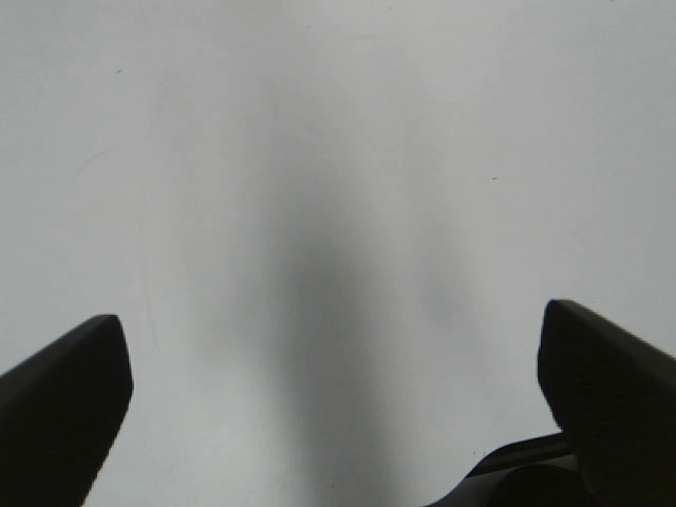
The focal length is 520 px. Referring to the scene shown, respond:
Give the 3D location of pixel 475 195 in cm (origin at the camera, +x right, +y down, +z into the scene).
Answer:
(8.9, -2.2, 33.3)

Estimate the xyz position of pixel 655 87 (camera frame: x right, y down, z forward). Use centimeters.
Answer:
(21.7, -9.7, 35.7)

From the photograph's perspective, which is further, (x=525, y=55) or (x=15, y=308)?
(x=525, y=55)

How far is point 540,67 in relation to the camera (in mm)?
350

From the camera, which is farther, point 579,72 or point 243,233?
point 579,72

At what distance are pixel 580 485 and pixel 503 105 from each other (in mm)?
237

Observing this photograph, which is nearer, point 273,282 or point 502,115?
point 273,282

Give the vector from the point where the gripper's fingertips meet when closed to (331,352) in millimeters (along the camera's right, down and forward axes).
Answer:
(-3, 41, 189)

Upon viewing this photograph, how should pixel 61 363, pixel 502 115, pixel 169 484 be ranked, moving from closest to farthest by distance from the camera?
1. pixel 61 363
2. pixel 169 484
3. pixel 502 115

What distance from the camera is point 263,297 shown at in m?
0.310

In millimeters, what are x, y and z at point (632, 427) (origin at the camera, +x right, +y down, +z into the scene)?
(51, 34, 90)

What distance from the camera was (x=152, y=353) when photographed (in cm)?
29.9

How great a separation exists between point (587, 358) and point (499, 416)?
0.769ft

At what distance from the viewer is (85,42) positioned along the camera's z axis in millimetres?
319

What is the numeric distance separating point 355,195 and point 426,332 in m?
0.094

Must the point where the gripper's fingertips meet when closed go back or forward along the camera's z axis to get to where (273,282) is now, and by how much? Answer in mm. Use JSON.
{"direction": "forward", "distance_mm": 191}

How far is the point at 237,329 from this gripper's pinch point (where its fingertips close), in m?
0.195

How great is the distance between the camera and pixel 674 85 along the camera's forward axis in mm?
359

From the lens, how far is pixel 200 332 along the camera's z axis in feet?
0.994

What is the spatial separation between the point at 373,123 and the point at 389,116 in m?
0.011

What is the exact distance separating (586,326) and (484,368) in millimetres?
227

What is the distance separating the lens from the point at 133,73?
0.320m

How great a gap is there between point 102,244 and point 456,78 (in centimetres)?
24.3

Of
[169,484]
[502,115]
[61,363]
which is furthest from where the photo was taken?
[502,115]

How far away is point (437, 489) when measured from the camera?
30.5 centimetres

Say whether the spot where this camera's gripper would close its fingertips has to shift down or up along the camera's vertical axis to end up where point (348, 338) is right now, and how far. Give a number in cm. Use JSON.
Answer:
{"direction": "down", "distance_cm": 3.3}

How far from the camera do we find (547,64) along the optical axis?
1.152 feet
